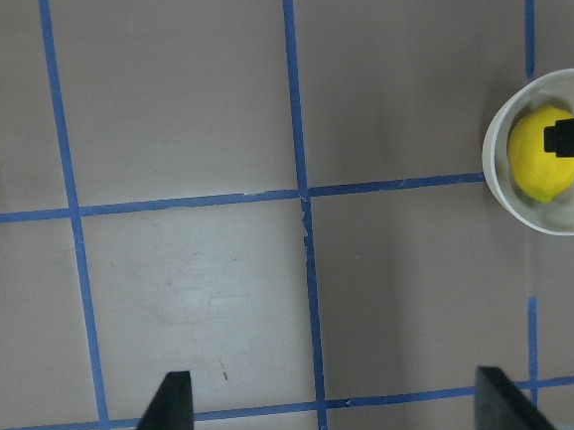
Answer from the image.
The depth of the point at (259, 359) is 50.5 cm.
The image puts the point at (246, 407) at a depth of 51.2 cm.
The depth of the point at (149, 324) is 49.8 cm.
